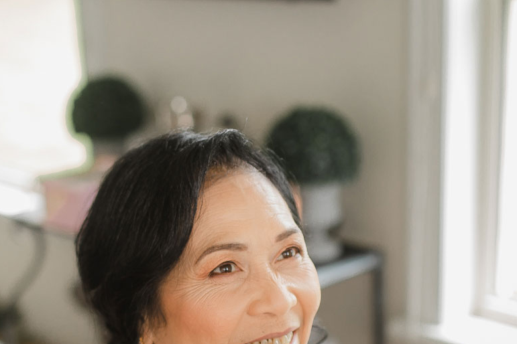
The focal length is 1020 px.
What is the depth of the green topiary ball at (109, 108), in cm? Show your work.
Endpoints: (71, 112), (147, 112)
Physical size ≈ 21.9 cm
Size in pixels = 147 − 71 = 76 px
Depth = focal length × physical size ÷ size in pixels = 1020 × 21.9 ÷ 76 = 293.9 cm
